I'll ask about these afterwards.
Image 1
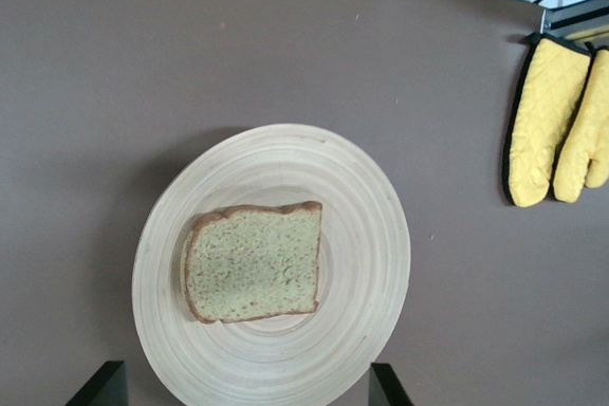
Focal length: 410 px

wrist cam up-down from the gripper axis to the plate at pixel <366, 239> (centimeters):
2.8 up
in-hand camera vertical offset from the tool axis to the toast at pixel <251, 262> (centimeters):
1.3 up
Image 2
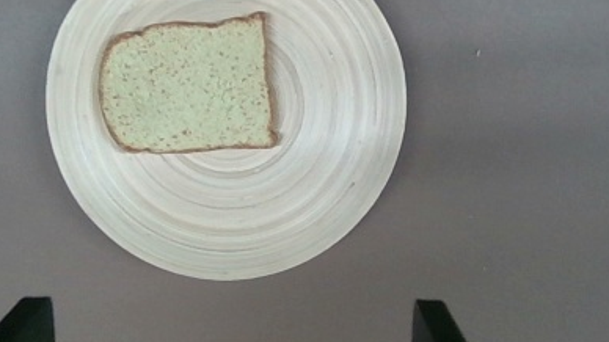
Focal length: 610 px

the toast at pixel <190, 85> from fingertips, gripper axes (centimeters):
5.8 left / 4.8 up / 35.3 forward
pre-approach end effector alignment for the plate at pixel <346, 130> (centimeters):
7.4 right / 0.8 up
